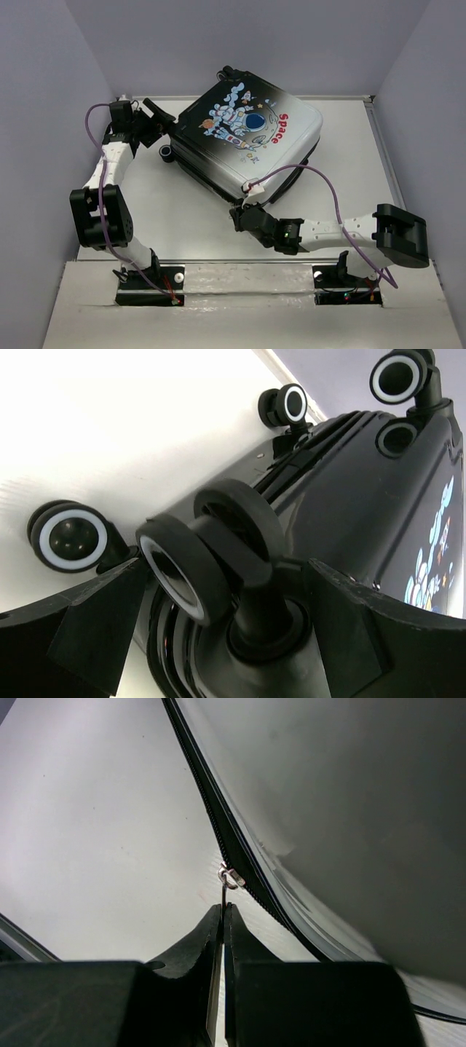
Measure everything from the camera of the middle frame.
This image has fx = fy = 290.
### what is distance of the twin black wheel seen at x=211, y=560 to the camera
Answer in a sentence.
As far as I can tell, the twin black wheel seen at x=211, y=560 is 0.12 m from the camera.

